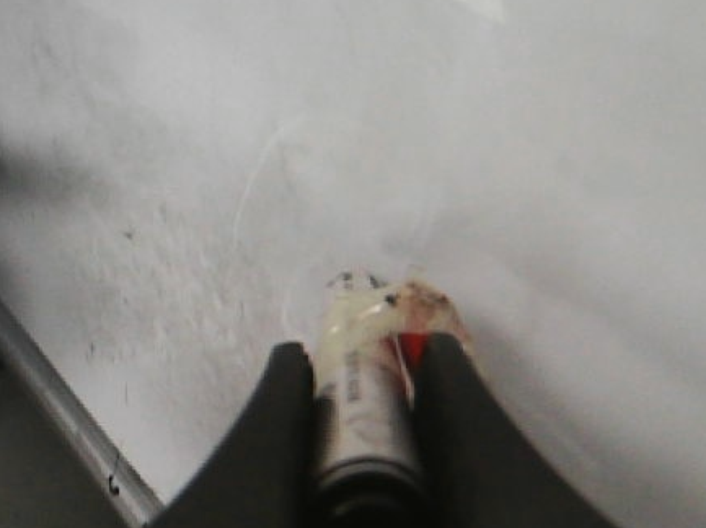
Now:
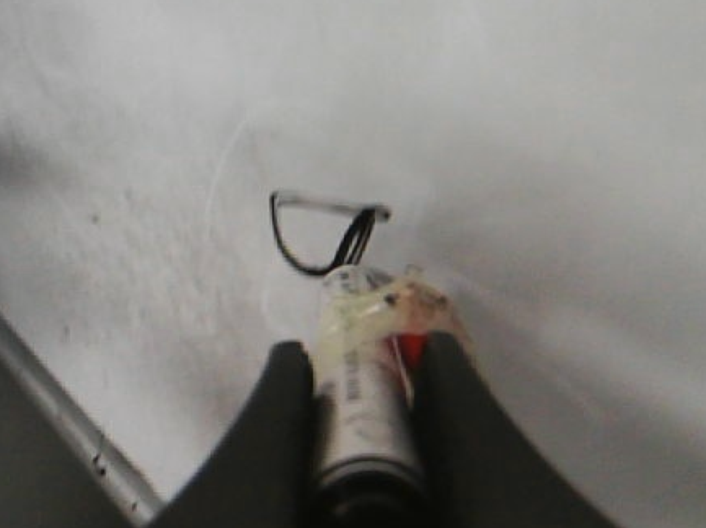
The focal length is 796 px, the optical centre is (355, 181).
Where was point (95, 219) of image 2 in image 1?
[129, 234]
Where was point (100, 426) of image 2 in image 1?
[117, 444]
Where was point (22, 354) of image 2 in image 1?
[46, 372]
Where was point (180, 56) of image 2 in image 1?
[220, 74]
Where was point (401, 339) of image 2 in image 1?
on the gripper
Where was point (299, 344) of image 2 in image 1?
on the gripper
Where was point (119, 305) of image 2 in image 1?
[145, 320]
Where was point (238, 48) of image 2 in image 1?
[276, 65]
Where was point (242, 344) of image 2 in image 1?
[263, 357]
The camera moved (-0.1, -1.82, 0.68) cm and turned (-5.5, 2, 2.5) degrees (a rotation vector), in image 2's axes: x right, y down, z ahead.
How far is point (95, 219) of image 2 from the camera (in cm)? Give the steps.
Same point in image 1: (129, 234)
Lens distortion: small
Corrected for the turn = (129, 234) rotated by (5.5, -2, -2.5) degrees = (100, 168)
Shift in y = 168 − 219 = -51 px
Pixels from centre = 168 − 181 = -13 px
Depth = (focal length × move down − pixels from centre × move ahead) / shift = (796 × (-1.82) − (-13) × 0.68) / (-51) = (-1448.72 − (-8.84)) / (-51) = -1439.88 / (-51) = 28.2 cm
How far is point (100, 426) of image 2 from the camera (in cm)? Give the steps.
Same point in image 1: (117, 444)
Lens distortion: small
Corrected for the turn = (117, 444) rotated by (5.5, -2, -2.5) degrees = (103, 374)
Shift in y = 374 − 426 = -52 px
Pixels from centre = 374 − 181 = 193 px
Depth = (focal length × move down − pixels from centre × move ahead) / shift = (796 × (-1.82) − 193 × 0.68) / (-52) = (-1448.72 − 131.24) / (-52) = -1579.96 / (-52) = 30.4 cm
